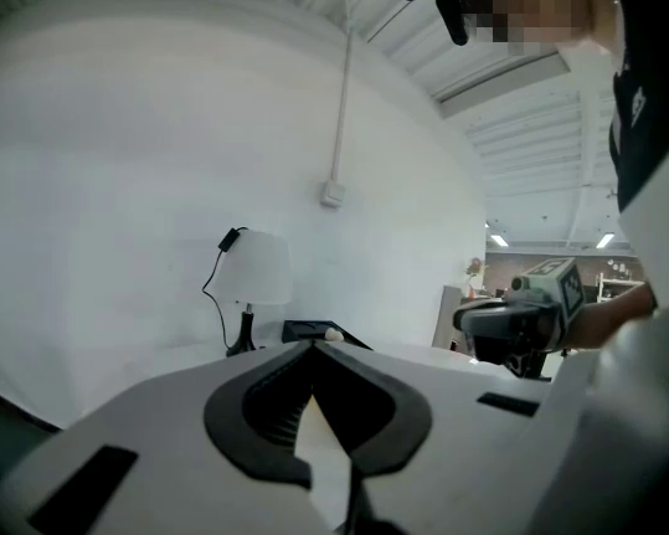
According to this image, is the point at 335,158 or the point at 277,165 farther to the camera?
the point at 335,158

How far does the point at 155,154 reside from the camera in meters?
0.378

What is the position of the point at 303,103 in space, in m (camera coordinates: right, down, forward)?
(-0.116, -0.707, 0.627)

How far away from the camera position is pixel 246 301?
389 millimetres

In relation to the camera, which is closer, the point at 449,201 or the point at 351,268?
the point at 351,268

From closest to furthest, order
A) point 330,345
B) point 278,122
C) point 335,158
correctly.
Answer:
1. point 330,345
2. point 278,122
3. point 335,158

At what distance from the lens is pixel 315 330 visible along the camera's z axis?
0.636 metres

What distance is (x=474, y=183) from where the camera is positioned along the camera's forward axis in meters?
1.591

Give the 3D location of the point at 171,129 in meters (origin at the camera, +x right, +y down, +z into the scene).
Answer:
(-0.538, -0.461, 0.389)

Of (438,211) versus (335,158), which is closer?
(335,158)

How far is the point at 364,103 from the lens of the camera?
79.9 cm

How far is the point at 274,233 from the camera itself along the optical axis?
62.9 cm

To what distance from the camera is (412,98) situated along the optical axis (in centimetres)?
103.6

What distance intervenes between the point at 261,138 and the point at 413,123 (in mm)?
1068

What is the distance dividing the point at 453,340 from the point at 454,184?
1183 mm

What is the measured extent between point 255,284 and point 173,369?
30.3cm

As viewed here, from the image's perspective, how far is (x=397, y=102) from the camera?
3.098 ft

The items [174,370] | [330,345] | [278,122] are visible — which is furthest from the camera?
[278,122]

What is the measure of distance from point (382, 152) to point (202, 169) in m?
0.853

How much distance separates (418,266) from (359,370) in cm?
111.6

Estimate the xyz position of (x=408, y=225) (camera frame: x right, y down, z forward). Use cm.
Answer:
(41.9, -23.0, 100.6)

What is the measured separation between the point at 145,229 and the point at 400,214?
3.618ft

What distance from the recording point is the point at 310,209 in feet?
2.273
